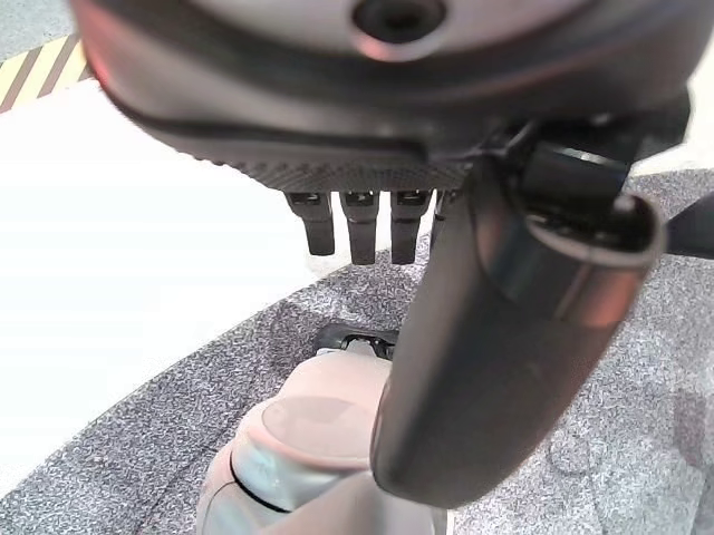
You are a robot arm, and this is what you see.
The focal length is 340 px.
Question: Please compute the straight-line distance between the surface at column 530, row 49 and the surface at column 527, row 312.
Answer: 4.0 cm

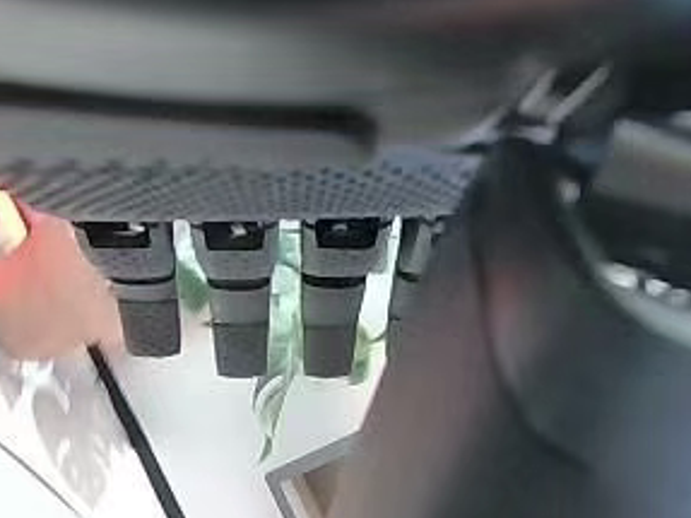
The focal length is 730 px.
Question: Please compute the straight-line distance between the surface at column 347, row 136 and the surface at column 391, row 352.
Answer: 2.3 cm

